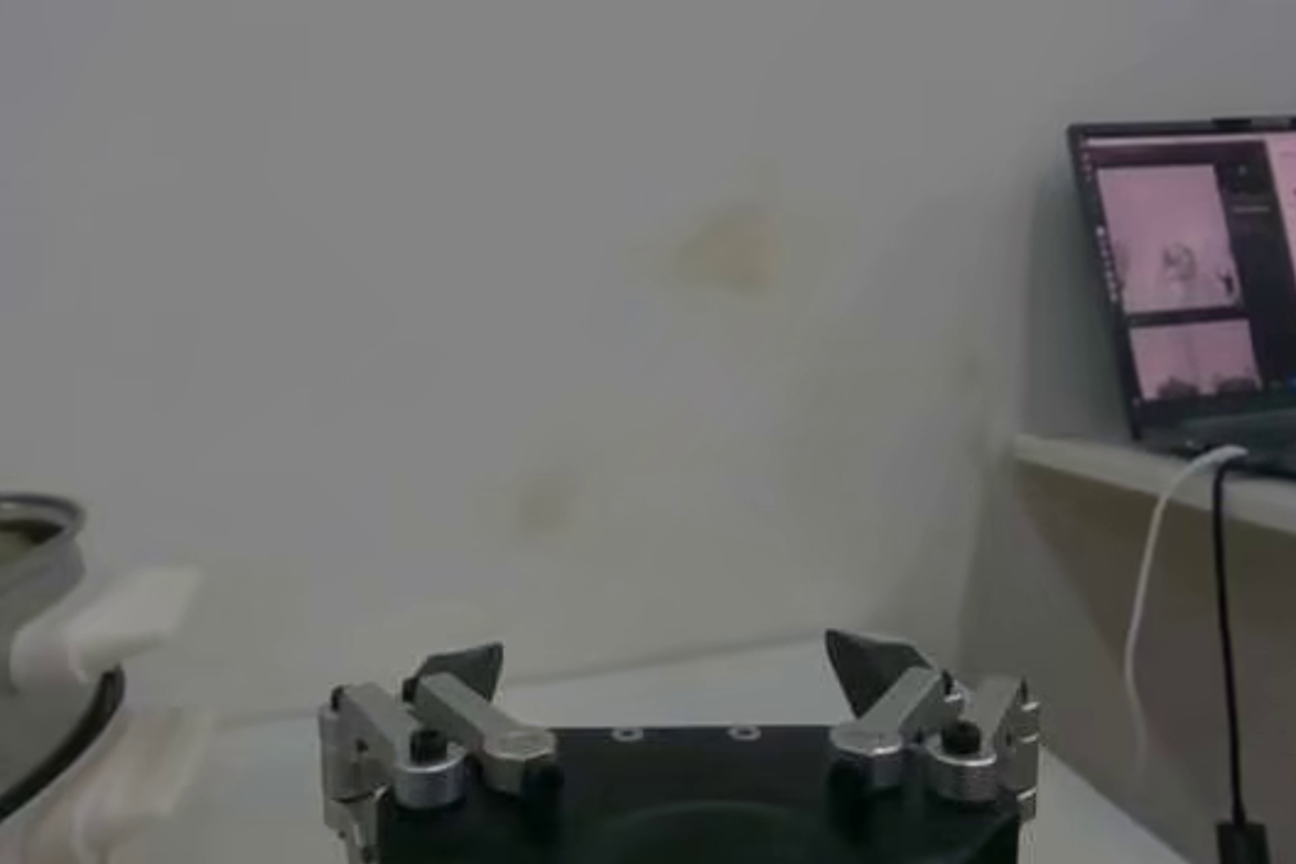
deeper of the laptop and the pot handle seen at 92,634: laptop
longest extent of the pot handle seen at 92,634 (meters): 0.070
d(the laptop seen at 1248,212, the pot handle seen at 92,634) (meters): 0.840
